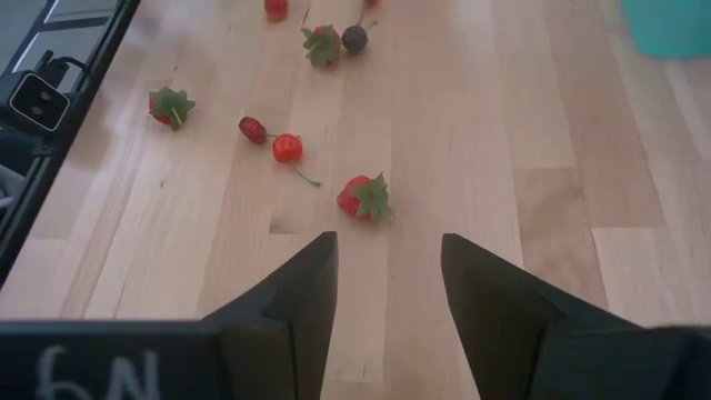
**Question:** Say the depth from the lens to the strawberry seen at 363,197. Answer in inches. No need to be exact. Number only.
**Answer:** 10

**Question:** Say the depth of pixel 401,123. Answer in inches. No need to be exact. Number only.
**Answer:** 12

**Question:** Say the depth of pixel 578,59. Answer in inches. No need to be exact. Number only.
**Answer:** 12

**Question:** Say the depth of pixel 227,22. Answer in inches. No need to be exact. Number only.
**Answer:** 16

